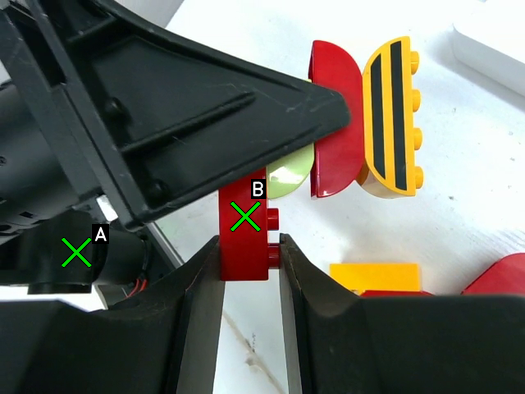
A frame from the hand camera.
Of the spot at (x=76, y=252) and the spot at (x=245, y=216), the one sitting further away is the spot at (x=76, y=252).
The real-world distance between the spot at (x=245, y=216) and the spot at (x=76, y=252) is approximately 228 mm.
